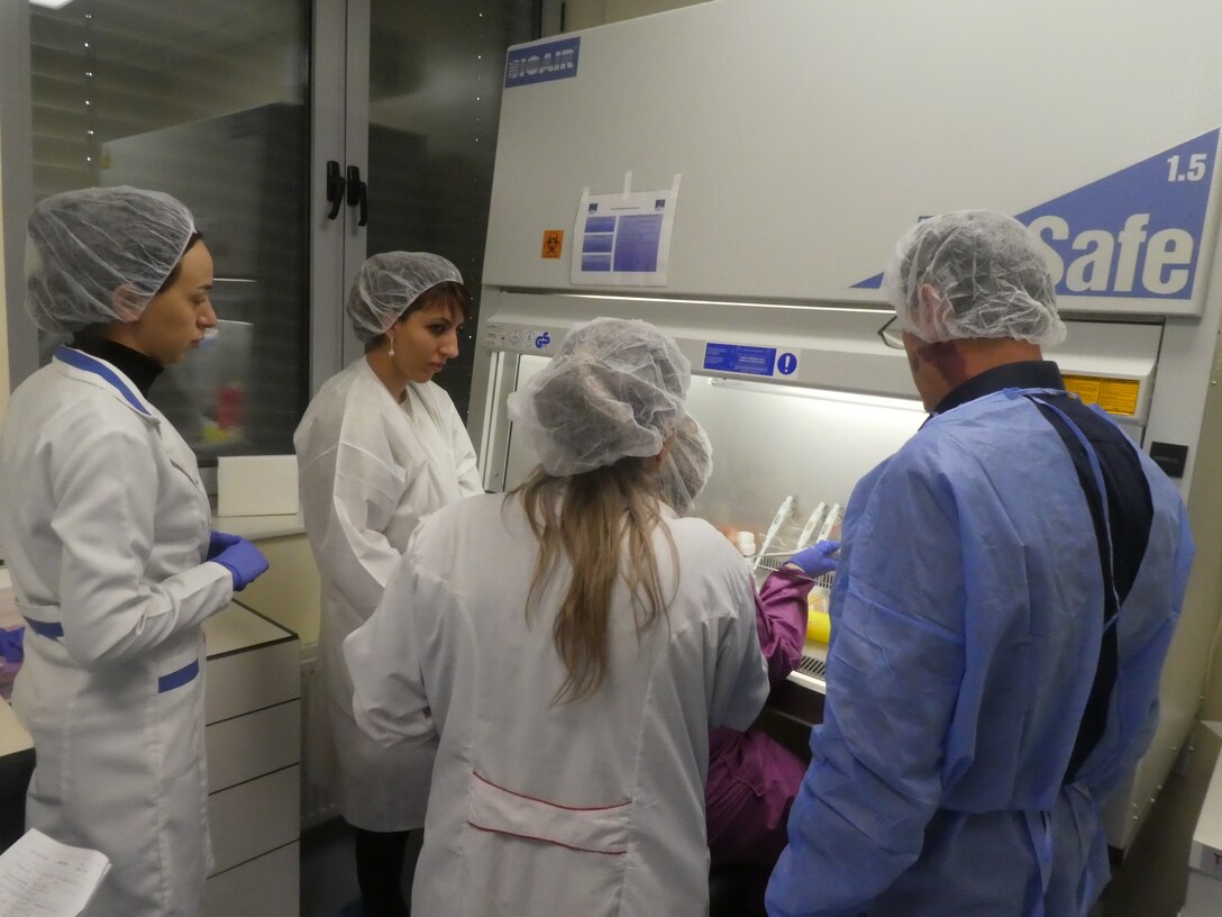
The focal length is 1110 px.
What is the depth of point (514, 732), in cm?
163.7
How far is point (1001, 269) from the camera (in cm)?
159.5
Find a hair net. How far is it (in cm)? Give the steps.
Location: (604, 397)
Edge pixels: (530, 441), (677, 352)
Span in pixels = √((677 − 530)² + (441 − 352)²) = 172 px
Physical span ≈ 25.1 cm
Distance from the camera = focal length × physical span ÷ span in pixels = 1110 × 25.1 ÷ 172 = 162.0 cm
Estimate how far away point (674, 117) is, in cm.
245.7
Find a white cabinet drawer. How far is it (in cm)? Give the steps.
Location: (254, 817)
Edge pixels: (212, 852), (300, 779)
Span in pixels = √((300 − 212)² + (852 − 779)²) = 114 px
Physical span ≈ 24.0 cm
Distance from the camera = focal length × physical span ÷ span in pixels = 1110 × 24.0 ÷ 114 = 233.7 cm
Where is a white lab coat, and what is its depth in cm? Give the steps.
Location: (363, 552)
Edge pixels: (359, 827), (363, 357)
Span in pixels = √((363 − 359)² + (827 − 357)²) = 470 px
Physical span ≈ 98.4 cm
Distance from the camera = focal length × physical span ÷ span in pixels = 1110 × 98.4 ÷ 470 = 232.4 cm
